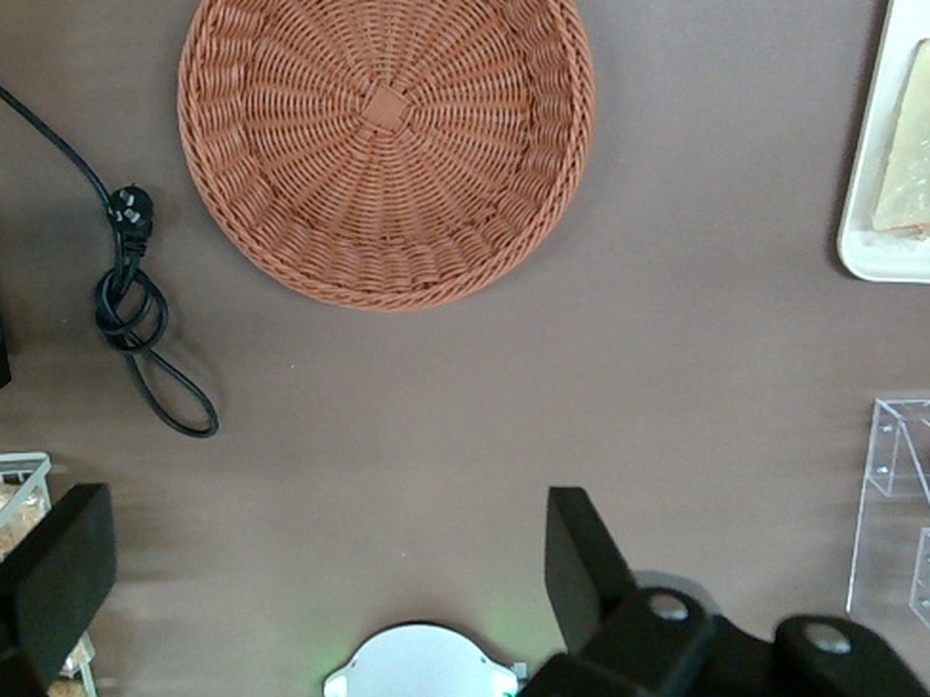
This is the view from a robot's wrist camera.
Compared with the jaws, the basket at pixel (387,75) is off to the right.
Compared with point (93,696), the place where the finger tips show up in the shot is higher.
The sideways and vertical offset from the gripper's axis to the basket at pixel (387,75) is 1 centimeter to the right and 12 centimeters up.
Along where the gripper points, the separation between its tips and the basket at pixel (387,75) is 41 centimeters.
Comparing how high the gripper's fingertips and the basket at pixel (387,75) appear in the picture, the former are lower.
